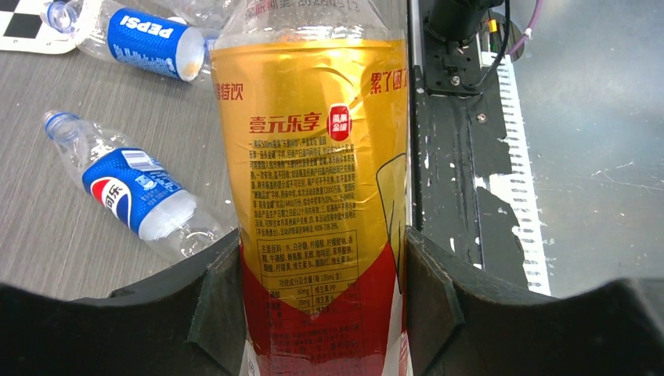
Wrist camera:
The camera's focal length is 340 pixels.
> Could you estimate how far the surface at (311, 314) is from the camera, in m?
about 0.104 meters
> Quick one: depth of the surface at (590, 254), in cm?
about 34.9 centimeters
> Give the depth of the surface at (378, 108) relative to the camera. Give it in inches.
about 3.6 inches
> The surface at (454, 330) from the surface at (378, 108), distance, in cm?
about 5.8 centimeters
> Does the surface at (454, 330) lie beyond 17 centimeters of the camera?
no
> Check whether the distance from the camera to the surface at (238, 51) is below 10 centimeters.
yes
